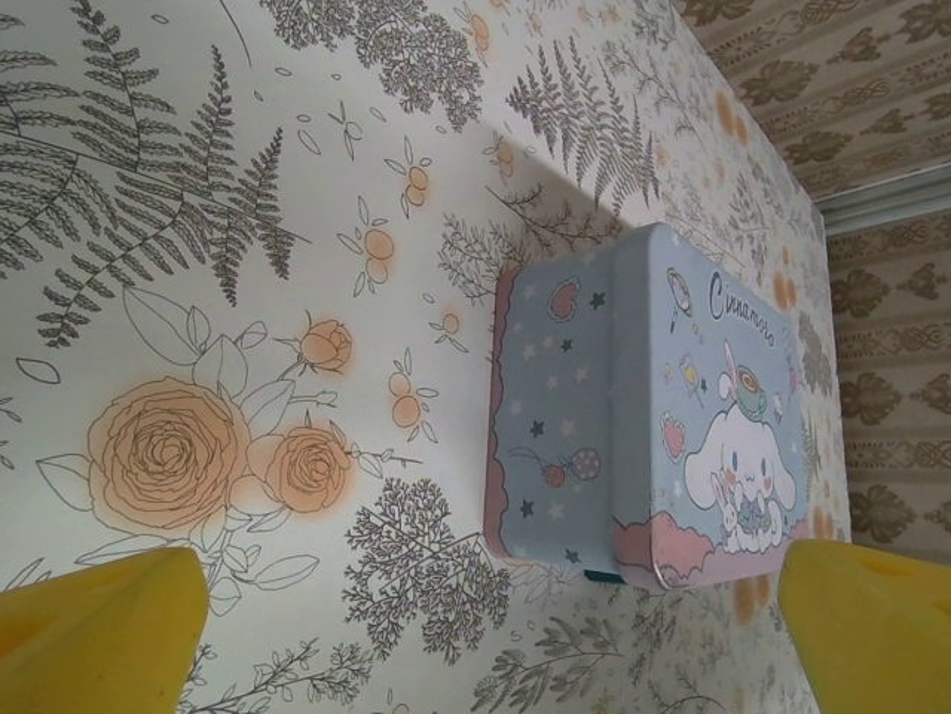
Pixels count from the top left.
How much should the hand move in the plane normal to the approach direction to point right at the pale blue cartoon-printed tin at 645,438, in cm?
5.2 right and 3.4 down
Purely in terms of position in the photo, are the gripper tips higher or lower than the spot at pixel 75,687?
higher
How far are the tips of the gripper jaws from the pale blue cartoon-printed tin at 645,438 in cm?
10.9
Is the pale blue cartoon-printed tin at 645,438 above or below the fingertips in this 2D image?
above
